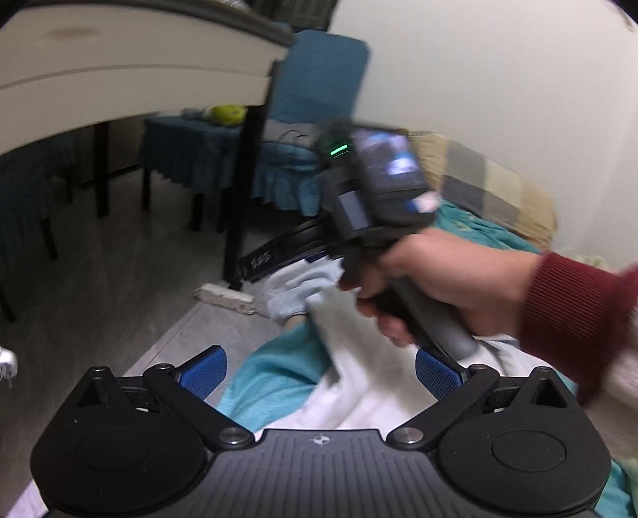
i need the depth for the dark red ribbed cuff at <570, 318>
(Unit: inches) 4.9
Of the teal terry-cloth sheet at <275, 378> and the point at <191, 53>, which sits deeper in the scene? point at <191, 53>
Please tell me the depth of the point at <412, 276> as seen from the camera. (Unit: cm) 18.2
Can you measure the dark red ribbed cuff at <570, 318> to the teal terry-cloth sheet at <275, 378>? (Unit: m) 0.263
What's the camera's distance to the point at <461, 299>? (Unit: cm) 17.2
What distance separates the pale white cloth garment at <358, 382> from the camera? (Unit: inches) 10.6
